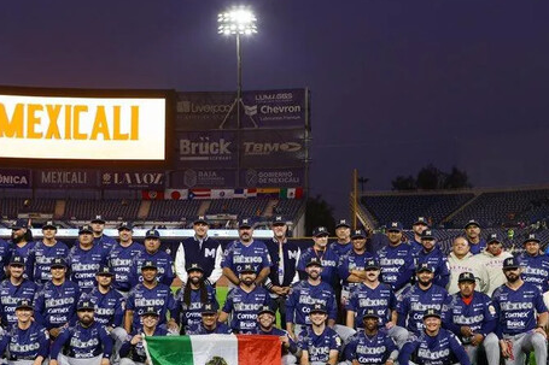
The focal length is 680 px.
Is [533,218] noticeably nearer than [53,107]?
No

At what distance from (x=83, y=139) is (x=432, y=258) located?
33230 mm

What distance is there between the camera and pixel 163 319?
32.4 ft

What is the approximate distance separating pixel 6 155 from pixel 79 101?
5.43 metres

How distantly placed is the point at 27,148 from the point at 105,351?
3344cm

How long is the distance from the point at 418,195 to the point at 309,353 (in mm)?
62554

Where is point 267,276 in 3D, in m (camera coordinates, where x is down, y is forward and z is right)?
(1.54, 11.00, -0.12)

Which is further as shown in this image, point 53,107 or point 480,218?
point 480,218

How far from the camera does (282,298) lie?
37.3 feet

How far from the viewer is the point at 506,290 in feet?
32.8

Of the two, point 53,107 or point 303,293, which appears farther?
point 53,107

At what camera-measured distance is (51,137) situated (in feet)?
133

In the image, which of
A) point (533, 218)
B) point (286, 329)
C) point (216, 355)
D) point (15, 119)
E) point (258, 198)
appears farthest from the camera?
point (533, 218)

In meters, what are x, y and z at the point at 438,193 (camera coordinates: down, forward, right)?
(1.14, 69.73, 16.47)

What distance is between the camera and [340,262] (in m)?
11.0

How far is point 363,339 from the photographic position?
9.39 metres

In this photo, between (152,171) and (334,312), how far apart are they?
33.9 meters

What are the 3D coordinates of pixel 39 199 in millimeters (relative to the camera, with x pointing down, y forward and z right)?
(1280, 50990, -18126)

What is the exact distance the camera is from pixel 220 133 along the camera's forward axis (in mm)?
44266

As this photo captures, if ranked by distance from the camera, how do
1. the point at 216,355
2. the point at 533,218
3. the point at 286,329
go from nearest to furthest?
the point at 216,355 → the point at 286,329 → the point at 533,218

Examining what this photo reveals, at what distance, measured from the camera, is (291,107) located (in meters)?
44.5

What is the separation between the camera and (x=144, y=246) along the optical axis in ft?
36.8

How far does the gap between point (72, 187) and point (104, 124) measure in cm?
544
